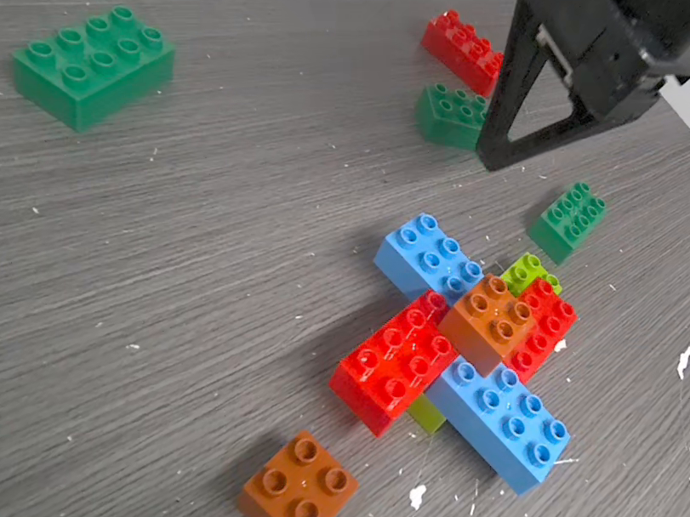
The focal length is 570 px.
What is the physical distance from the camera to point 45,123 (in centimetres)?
31.0

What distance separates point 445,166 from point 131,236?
0.199 m

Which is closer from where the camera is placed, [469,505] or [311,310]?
[469,505]

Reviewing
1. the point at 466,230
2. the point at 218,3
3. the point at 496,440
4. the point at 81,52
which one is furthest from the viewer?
the point at 218,3

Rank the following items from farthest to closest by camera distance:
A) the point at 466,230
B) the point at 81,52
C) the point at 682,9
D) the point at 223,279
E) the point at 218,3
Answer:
the point at 218,3 → the point at 466,230 → the point at 81,52 → the point at 223,279 → the point at 682,9

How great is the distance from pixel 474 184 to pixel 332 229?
0.120 m

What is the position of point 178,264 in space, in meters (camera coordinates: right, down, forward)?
(-0.071, 0.004, 0.287)

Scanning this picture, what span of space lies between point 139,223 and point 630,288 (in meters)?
0.318

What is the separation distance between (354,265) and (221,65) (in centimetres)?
14.2

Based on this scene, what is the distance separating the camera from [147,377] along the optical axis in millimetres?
251

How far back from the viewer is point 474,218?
0.374m

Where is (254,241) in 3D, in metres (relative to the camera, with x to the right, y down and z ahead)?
(-0.041, -0.007, 0.308)

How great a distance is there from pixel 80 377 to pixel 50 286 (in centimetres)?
4.0

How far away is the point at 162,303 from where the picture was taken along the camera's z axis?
0.273 metres

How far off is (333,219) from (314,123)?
70mm

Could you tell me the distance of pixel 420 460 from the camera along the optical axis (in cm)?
26.1

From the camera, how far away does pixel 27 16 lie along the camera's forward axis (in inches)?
13.65

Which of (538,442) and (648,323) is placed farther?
(648,323)

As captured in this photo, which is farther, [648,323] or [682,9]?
[648,323]

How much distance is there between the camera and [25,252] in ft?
0.883

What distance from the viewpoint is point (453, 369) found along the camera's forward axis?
0.822 feet

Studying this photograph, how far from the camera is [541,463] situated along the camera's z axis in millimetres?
237

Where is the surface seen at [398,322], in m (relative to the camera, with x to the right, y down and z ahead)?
(0.026, 0.028, 0.261)
